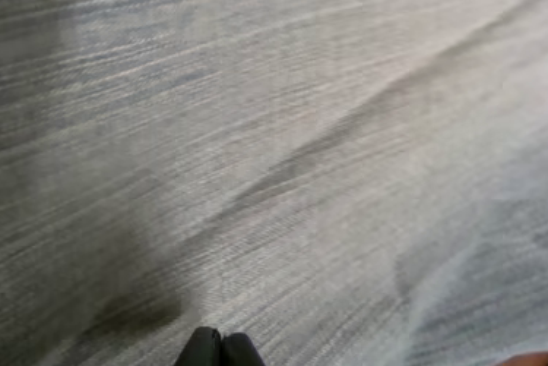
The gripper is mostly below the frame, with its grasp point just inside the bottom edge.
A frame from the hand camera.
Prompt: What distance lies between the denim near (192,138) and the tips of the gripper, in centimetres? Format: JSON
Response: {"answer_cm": 4.3}

